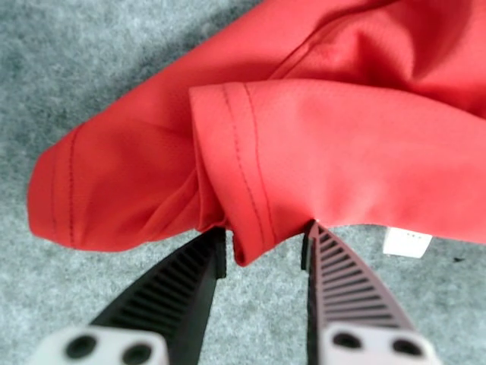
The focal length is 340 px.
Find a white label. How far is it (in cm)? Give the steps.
Pixel: (408, 242)
Edges: (384, 240), (427, 247)
Size in the image = sqrt((427 - 384)^2 + (247 - 240)^2) = 44 px
Physical size: about 1.8 cm
Depth = focal length * physical size / size in the image = 340 * 1.8 / 44 = 13.9 cm
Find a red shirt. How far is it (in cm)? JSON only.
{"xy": [319, 145], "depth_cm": 11.8}
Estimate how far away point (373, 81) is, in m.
0.122
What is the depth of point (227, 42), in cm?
11.9
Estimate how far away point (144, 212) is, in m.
0.130
